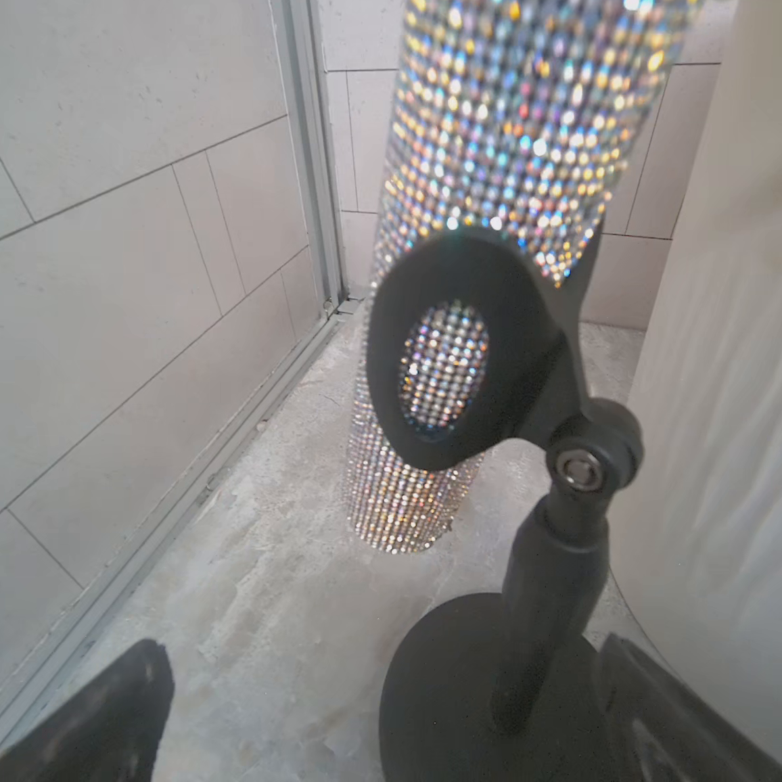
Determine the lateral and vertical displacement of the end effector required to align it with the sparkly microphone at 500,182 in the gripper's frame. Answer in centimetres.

1.9 centimetres right / 8.4 centimetres up

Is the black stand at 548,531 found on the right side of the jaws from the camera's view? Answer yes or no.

Yes

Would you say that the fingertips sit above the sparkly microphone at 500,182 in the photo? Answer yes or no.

No

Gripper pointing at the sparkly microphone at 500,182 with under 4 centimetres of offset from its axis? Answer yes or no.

No

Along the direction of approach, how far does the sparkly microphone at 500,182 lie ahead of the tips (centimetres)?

2.2 centimetres

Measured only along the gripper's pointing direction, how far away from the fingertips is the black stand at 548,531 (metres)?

0.020 metres

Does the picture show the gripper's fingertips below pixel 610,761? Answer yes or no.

No

